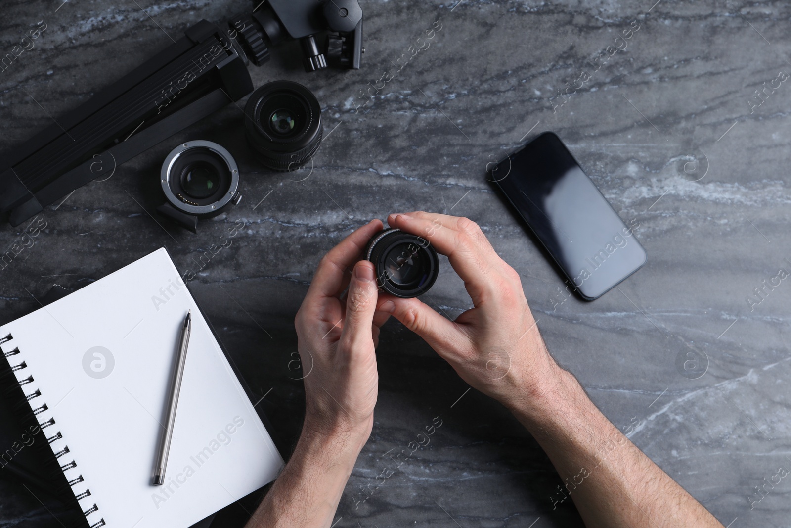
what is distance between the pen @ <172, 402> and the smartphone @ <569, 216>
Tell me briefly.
Looks like 362 mm.

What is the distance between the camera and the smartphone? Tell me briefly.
About 521 mm.

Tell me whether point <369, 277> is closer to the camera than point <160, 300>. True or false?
True

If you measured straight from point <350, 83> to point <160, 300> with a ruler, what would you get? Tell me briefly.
~244 mm

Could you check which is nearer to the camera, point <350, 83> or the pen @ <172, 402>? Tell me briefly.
The pen @ <172, 402>, it seems.

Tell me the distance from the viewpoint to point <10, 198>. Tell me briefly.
Somewhere near 457 mm.

